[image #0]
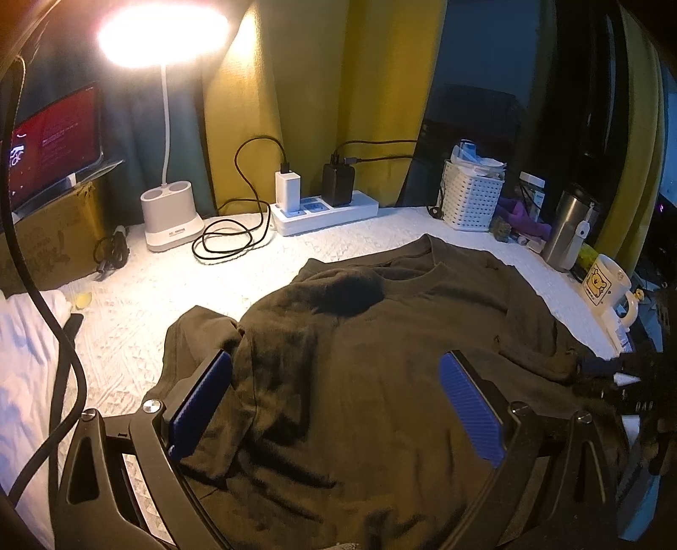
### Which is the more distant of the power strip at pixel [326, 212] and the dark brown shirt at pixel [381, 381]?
It's the power strip.

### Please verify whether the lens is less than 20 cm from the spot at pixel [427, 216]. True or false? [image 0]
False

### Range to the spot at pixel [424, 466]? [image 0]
It's 14.5 cm away.

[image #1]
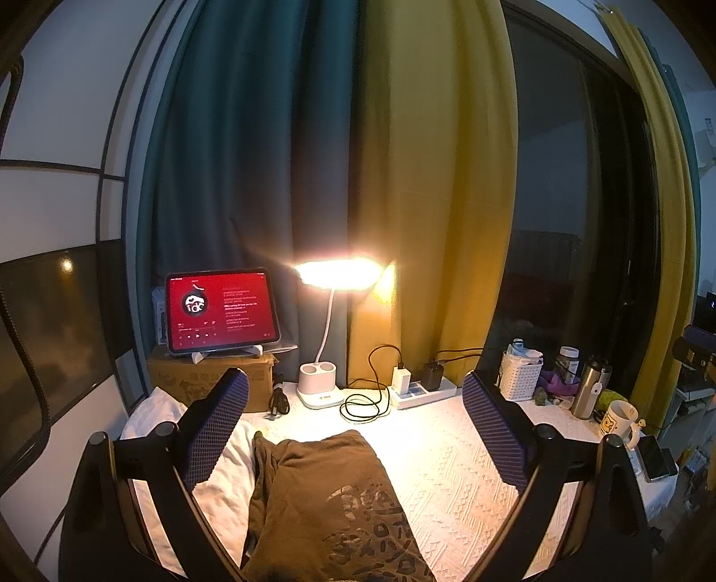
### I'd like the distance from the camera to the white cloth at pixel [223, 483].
It's 30.9 cm away.

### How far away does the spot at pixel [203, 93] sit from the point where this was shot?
43.9 cm from the camera.

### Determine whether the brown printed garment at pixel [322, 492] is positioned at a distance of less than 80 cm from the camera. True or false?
True

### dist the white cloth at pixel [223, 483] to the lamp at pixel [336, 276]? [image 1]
Around 42.6 cm, point to point.

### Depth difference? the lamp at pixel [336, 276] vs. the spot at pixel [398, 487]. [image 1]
It's 15.8 cm farther away.

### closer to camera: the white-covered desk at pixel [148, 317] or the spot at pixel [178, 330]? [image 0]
Should be the spot at pixel [178, 330].

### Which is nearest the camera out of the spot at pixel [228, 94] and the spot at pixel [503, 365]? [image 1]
The spot at pixel [228, 94] is in front.

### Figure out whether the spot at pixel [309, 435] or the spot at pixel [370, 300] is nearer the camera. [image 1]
It looks like the spot at pixel [309, 435] is nearer.

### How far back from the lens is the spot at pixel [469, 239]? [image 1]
About 58.0 cm.

